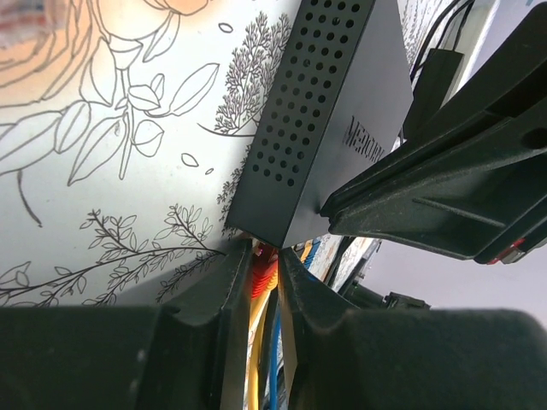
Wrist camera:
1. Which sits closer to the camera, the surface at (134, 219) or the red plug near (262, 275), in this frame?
the surface at (134, 219)
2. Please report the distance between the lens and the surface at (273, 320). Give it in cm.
18.3 centimetres
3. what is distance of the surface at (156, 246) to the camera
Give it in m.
0.100 metres
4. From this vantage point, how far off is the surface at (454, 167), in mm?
128 millimetres
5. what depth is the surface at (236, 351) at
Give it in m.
0.074 metres
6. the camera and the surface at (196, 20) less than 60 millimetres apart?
no
